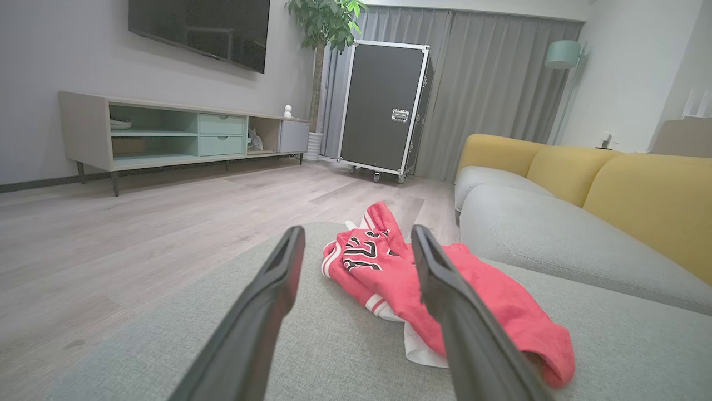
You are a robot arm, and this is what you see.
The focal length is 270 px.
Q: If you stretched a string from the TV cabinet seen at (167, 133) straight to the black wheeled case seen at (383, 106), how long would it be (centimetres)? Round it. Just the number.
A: 180
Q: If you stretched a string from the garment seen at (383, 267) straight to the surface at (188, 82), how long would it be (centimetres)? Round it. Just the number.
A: 232
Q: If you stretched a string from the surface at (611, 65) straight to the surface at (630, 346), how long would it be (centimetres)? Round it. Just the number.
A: 284
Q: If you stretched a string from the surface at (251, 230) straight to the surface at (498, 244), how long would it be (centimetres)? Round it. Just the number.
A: 105
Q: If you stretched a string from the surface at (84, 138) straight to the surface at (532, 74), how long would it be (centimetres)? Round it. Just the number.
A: 406
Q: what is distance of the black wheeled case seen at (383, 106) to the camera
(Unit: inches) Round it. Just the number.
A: 102
